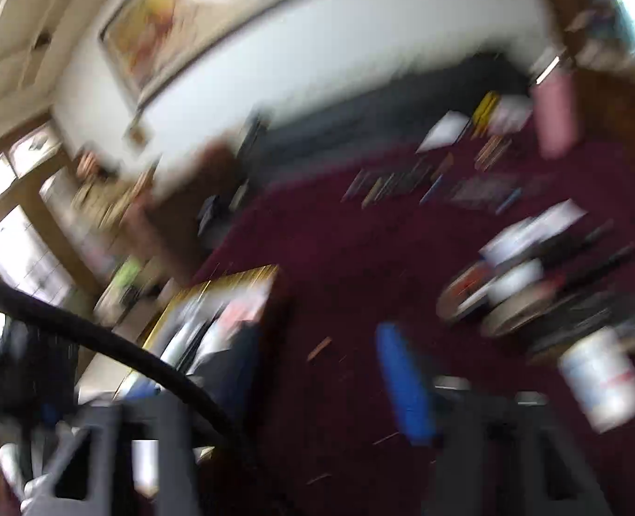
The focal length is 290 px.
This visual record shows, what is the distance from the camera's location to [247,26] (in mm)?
1331

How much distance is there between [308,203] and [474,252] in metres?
0.388

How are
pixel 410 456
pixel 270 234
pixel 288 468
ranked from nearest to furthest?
pixel 410 456
pixel 288 468
pixel 270 234

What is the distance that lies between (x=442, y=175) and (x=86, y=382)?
119.68 inches

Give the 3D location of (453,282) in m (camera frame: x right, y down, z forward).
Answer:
(0.149, 0.027, 0.291)

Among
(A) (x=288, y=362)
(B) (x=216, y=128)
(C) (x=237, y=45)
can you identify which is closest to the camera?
(A) (x=288, y=362)

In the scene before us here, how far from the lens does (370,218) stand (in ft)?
1.525

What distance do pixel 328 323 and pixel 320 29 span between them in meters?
1.698

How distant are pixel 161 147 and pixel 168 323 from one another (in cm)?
221.7

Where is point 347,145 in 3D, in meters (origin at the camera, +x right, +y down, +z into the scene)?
(0.158, -0.600, 1.446)

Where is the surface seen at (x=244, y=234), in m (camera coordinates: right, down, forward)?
(-0.167, -0.054, 0.643)

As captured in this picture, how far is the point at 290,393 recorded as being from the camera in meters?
0.273

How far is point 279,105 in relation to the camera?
1661 mm

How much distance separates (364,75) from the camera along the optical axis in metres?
1.411

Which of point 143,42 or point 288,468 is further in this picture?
point 143,42

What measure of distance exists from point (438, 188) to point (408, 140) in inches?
40.58

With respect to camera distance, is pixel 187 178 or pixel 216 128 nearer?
pixel 187 178

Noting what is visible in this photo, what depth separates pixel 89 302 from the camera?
232.9cm

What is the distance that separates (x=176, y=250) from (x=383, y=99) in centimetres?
132.8

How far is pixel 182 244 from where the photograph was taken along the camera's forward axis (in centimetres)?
141.3

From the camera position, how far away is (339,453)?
20.2cm

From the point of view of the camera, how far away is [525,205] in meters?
0.316
